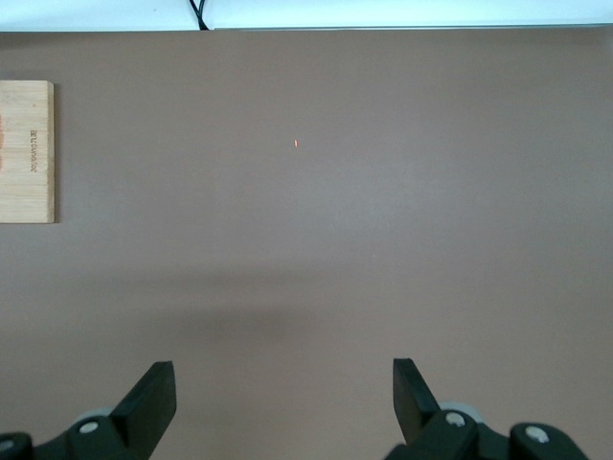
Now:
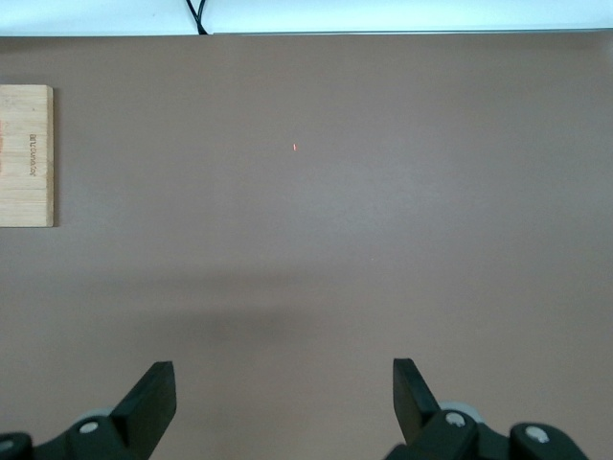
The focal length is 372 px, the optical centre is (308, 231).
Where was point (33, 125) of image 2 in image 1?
[33, 120]
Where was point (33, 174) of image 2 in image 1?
[33, 170]
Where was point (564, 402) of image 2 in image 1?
[566, 400]
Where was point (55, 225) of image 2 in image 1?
[56, 221]
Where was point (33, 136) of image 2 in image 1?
[33, 132]
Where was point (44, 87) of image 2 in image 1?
[45, 83]
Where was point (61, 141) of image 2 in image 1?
[62, 137]
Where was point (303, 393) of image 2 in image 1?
[304, 389]
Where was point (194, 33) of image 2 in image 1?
[195, 28]
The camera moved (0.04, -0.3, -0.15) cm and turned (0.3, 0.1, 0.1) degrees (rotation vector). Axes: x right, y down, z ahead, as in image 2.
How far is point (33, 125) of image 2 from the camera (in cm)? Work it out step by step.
Same point in image 1: (33, 120)
Lens distortion: small
With the camera's turn undone = (33, 120) rotated by (-0.3, -0.1, -0.1) degrees = (32, 122)
Parallax in y = 122 - 125 = -3 px, too small to triangulate
Depth ~ 61.6 cm
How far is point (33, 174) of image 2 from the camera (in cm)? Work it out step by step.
Same point in image 1: (33, 170)
Lens distortion: small
With the camera's turn undone = (33, 170) rotated by (-0.3, -0.1, -0.1) degrees = (32, 172)
Parallax in y = 172 - 174 = -2 px, too small to triangulate
Depth ~ 61.6 cm
